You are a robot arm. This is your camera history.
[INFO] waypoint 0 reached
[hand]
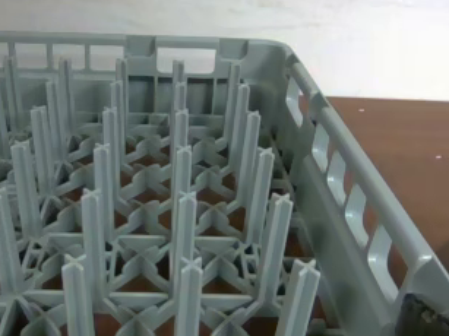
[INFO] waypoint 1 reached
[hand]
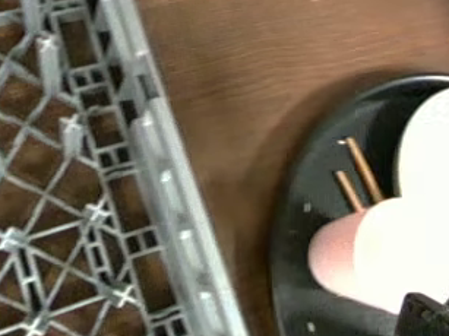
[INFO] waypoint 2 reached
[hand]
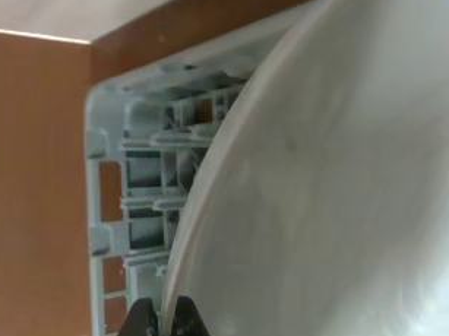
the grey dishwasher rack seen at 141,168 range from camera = 472 millimeters.
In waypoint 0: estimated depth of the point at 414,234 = 240 millimeters.
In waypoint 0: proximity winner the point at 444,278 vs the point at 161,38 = The point at 444,278.
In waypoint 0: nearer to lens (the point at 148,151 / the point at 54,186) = The point at 54,186.
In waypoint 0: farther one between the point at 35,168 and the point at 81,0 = The point at 81,0.
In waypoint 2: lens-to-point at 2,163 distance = 569 millimeters.
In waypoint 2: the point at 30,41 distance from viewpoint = 589 millimeters.
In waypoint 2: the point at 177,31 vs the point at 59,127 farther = The point at 59,127.
